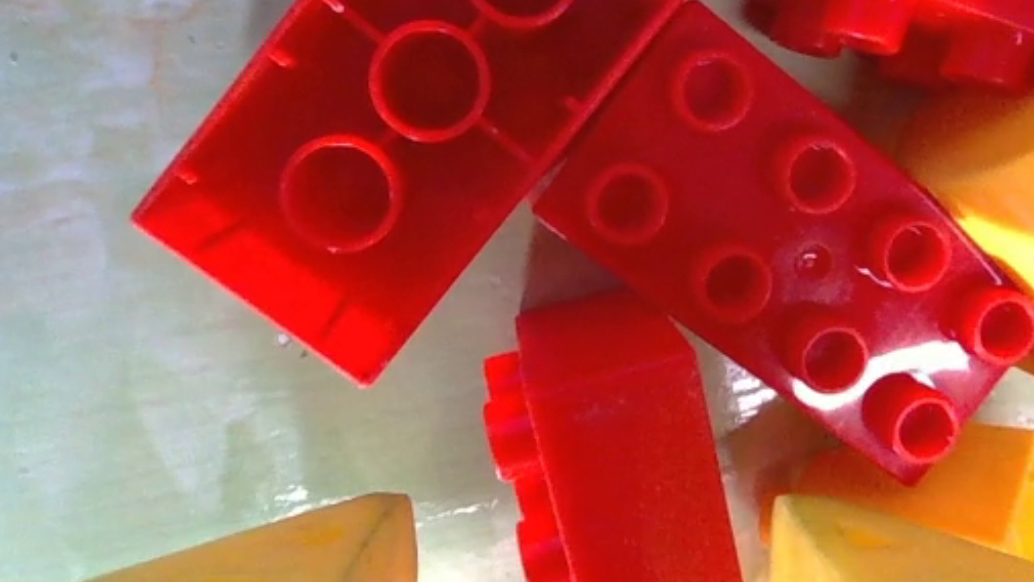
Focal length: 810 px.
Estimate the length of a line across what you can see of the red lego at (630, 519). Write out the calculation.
True span ≈ 2.6 cm
Edges: (520, 544), (724, 499)
Span in pixels = √((724 - 520)² + (544 - 499)²) = 209 px
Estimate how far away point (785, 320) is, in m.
0.10
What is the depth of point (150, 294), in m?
0.11
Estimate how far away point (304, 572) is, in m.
0.07
